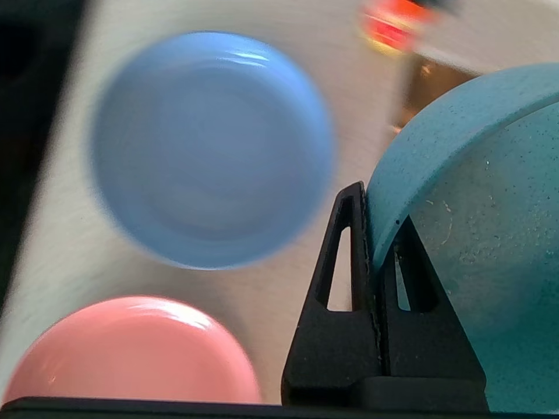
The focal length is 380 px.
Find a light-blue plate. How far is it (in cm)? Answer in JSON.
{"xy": [210, 149], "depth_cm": 34.4}
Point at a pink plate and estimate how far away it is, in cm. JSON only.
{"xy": [129, 352], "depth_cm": 32.7}
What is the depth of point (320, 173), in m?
0.349
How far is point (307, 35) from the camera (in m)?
0.361
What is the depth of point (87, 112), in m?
0.330
